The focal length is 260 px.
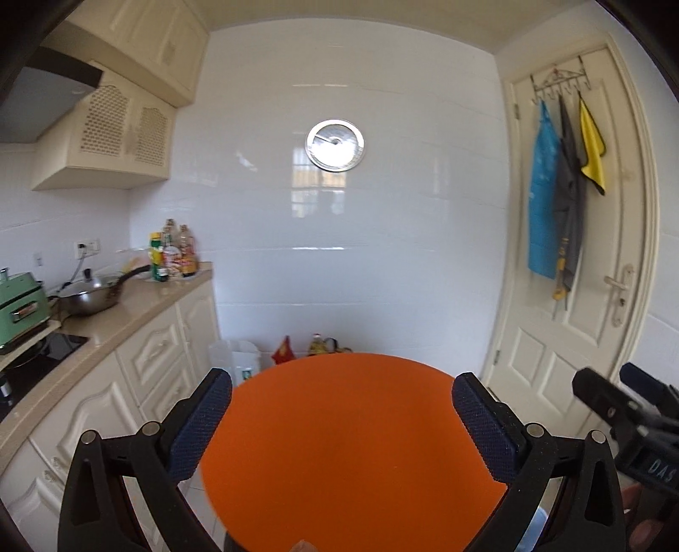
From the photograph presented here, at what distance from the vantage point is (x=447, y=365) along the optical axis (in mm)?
1388
